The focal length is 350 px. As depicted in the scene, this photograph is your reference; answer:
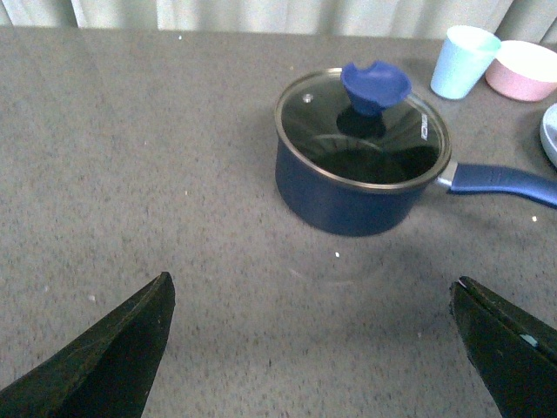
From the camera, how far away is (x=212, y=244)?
329mm

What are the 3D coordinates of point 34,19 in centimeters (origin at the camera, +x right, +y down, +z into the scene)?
(-39.4, -31.5, 55.8)

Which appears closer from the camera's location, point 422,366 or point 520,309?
point 520,309

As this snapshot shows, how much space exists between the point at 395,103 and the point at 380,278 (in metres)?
0.156

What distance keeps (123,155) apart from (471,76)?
0.476 m

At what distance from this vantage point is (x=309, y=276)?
0.317 metres

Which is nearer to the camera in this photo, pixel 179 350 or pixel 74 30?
pixel 179 350

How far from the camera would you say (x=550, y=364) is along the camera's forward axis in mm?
69

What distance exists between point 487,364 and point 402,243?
27.4cm

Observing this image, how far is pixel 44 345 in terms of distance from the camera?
26.2cm

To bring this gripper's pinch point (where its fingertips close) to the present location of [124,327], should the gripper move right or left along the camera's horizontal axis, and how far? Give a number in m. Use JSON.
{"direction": "left", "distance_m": 0.042}

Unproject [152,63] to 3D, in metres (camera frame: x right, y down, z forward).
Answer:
(-0.190, -0.230, 0.526)

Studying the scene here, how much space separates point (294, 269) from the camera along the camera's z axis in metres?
0.320

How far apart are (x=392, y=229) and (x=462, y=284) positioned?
0.272m

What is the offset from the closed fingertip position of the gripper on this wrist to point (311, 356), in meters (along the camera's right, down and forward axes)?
(0.017, 0.091, 0.172)

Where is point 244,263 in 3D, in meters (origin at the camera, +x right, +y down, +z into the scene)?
(-0.031, 0.045, 0.320)

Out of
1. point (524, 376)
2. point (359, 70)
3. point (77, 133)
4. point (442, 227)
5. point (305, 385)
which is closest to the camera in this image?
point (524, 376)

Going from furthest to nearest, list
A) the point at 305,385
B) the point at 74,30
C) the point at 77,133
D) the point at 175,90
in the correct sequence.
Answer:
the point at 74,30
the point at 175,90
the point at 77,133
the point at 305,385

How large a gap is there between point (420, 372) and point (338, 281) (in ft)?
0.317

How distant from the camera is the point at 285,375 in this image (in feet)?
0.863

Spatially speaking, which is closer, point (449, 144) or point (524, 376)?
point (524, 376)

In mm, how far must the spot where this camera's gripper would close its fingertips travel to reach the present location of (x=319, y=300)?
211

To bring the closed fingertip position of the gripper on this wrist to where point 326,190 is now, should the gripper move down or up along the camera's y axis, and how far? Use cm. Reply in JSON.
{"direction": "up", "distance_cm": 4.1}

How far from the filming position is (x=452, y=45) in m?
0.471

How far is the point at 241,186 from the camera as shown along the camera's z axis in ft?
1.242

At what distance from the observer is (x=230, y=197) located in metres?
0.367

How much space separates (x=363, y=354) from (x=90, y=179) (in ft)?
1.050
